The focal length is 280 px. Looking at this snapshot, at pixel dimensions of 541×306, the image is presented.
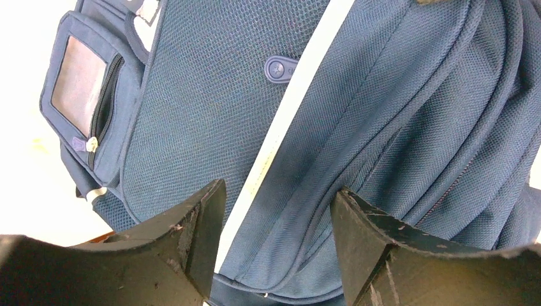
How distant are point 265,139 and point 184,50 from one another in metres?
0.073

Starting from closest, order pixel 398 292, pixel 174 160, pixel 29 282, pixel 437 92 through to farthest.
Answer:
pixel 29 282 < pixel 398 292 < pixel 437 92 < pixel 174 160

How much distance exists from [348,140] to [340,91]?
2.4 cm

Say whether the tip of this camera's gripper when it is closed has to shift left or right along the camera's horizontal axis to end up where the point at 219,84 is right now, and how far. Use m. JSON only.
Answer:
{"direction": "left", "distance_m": 0.032}

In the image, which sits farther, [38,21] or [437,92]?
[38,21]

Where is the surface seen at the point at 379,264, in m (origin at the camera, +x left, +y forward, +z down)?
(-0.028, 0.073, 0.030)

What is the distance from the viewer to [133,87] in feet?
0.698

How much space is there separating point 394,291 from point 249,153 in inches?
4.30

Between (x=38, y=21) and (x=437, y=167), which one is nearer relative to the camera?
(x=437, y=167)

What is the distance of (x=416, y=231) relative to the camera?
0.273ft

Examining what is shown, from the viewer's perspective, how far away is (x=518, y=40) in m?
0.112

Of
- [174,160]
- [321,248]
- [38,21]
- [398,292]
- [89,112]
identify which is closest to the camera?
[398,292]

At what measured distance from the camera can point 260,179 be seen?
0.523 ft

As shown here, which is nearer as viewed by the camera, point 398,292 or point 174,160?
point 398,292

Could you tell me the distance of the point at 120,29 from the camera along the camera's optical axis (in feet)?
0.775

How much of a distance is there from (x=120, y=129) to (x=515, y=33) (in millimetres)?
255

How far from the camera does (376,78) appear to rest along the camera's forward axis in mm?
123

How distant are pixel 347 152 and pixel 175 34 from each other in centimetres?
12.3

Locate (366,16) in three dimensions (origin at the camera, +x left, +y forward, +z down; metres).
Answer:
(-0.038, 0.114, -0.057)

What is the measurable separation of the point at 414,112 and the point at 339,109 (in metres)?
0.033

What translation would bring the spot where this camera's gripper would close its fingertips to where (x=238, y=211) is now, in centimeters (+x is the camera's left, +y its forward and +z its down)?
(2.3, 2.4, 1.8)

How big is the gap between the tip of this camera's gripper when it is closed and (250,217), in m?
0.034

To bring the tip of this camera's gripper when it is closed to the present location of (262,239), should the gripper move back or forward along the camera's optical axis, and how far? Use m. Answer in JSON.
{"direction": "forward", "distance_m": 0.028}

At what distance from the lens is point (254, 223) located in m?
0.173

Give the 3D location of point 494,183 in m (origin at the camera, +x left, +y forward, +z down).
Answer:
(-0.101, 0.125, 0.014)

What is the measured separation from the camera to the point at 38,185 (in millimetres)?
464

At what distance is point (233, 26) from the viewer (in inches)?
5.67
